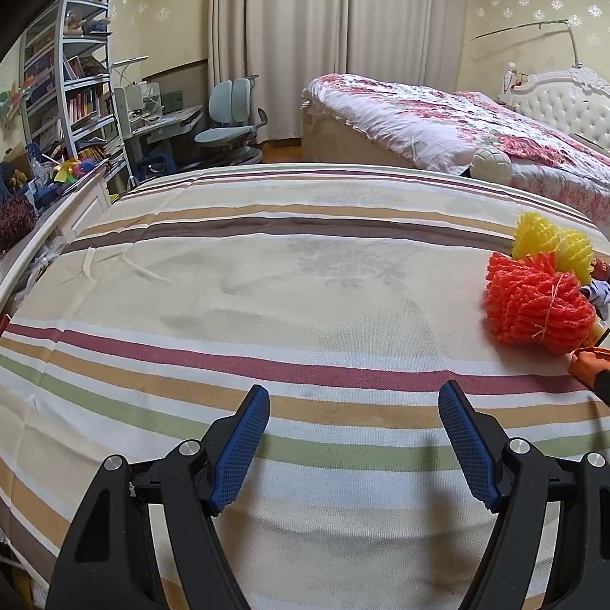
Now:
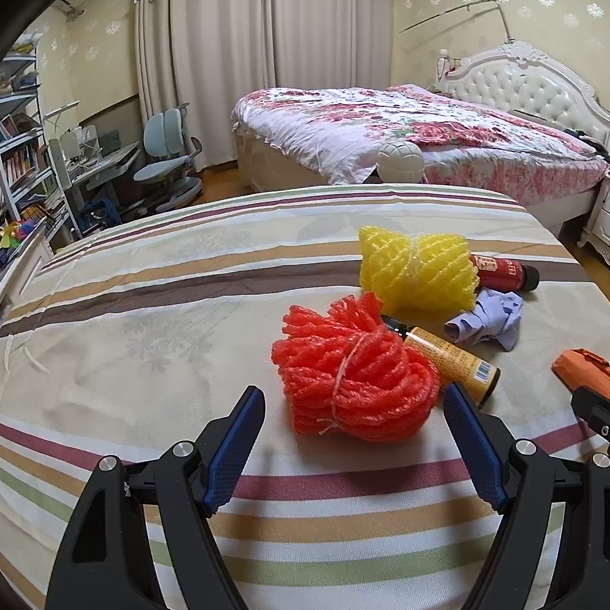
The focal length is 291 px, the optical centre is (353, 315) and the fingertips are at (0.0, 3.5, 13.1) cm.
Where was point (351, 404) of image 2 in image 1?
[563, 312]
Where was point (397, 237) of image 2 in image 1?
[552, 223]
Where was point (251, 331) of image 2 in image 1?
[438, 270]
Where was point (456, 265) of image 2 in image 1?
[585, 251]
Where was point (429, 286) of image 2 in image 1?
[569, 261]
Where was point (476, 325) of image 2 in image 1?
[596, 292]
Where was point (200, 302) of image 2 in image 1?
[380, 239]
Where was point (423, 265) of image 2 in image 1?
[568, 246]
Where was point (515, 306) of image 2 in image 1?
[609, 290]
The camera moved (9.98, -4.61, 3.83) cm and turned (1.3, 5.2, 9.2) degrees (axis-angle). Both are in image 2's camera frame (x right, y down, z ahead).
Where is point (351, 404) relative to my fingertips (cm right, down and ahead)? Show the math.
Match in image 1: (563, 312)
Lens distortion: too large to triangulate
Depth by eye ~ 9.7 cm
Right of the camera = (x - centre x) * depth / focal length = (351 - 353) * 9.7 / 291 = -0.1 cm
Down from the camera = (y - centre y) * depth / focal length = (404 - 315) * 9.7 / 291 = 3.0 cm
Offset = (right, down, depth) - fingertips = (-0.1, 3.0, 9.7) - (0.0, 3.5, 13.1) = (-0.1, -0.5, -3.4) cm
If I closed now, would that point be between the fingertips? maybe
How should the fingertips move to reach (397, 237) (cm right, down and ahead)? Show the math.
Match in image 1: (552, 223)
Lens distortion: too large to triangulate
Depth by eye ~ 15.5 cm
Right of the camera ~ 2.5 cm
Down from the camera ~ -4.3 cm
Offset = (right, down, depth) - fingertips = (2.5, -4.3, 15.5) - (0.0, 3.5, 13.1) = (2.5, -7.8, 2.4) cm
If I closed now, would that point be between the fingertips? no
